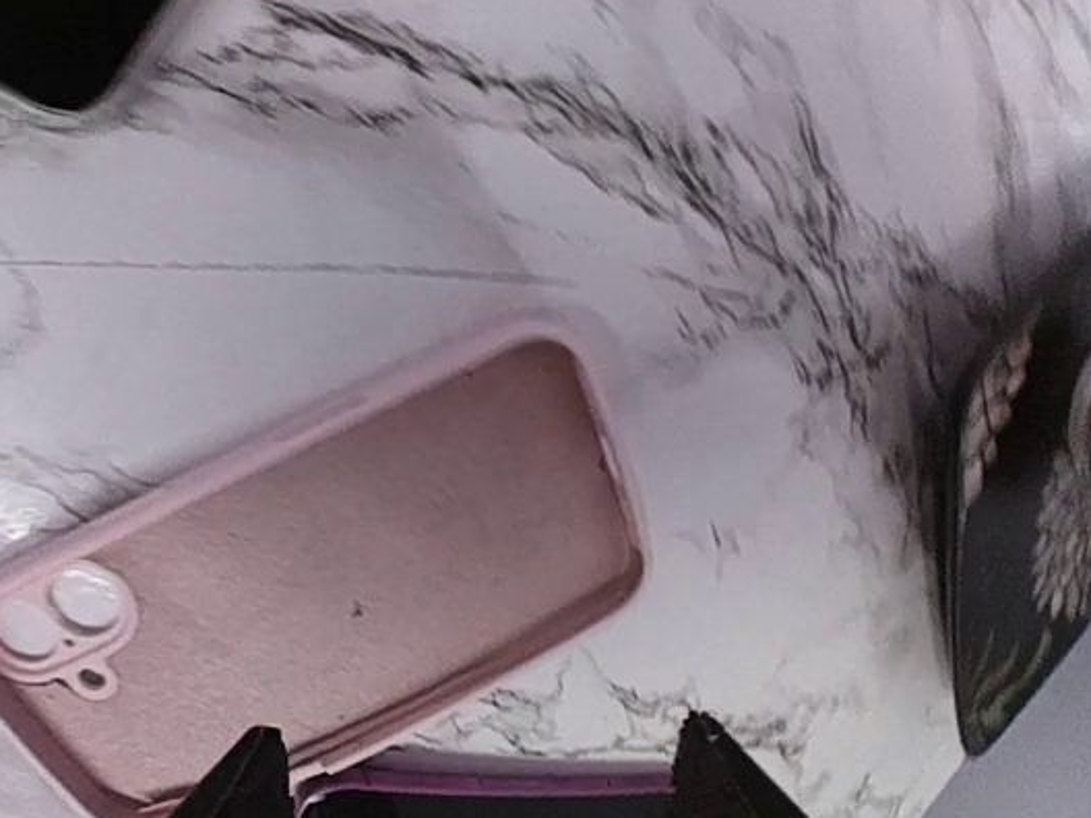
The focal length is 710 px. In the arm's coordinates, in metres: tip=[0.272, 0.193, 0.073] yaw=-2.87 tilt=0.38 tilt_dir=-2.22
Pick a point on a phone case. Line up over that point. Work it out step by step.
Phone case: pixel (337, 579)
Going straight down, the gripper lands at: (392, 579)
Offset right in the picture ≈ -0.012 m
Offset up in the picture ≈ 0.001 m
Picture right, in the arm's axes = (cos(yaw), sin(yaw)) = (cos(-2.87), sin(-2.87)) = (-0.963, -0.268)
Picture up, in the arm's axes = (-sin(yaw), cos(yaw)) = (0.268, -0.963)
Move = offset right * picture right + offset up * picture up = -0.012 * (-0.963, -0.268) + 0.001 * (0.268, -0.963) = (0.012, 0.002) m
Goal = tip + move = (0.272, 0.193) + (0.012, 0.002) = (0.284, 0.195) m
Distance to move = sqrt(0.012^2 + 0.002^2) = 0.012 m
Lined up before moving (within 0.02 m)? 0.012 < 0.02, so yes
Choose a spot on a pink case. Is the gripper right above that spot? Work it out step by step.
Pink case: pixel (337, 414)
Going straight down, the gripper lands at: (392, 579)
Offset right in the picture ≈ -0.009 m
Offset up in the picture ≈ 0.038 m
Picture right, in the arm's axes = (cos(yaw), sin(yaw)) = (cos(-2.87), sin(-2.87)) = (-0.963, -0.268)
Picture up, in the arm's axes = (-sin(yaw), cos(yaw)) = (0.268, -0.963)
Move = offset right * picture right + offset up * picture up = -0.009 * (-0.963, -0.268) + 0.038 * (0.268, -0.963) = (0.019, -0.034) m
Goal = tip + move = (0.272, 0.193) + (0.019, -0.034) = (0.291, 0.159) m
Distance to move = sqrt(0.019^2 + (-0.034)^2) = 0.039 m
Lined up (within 0.02 m)? 0.039 >= 0.02, so no
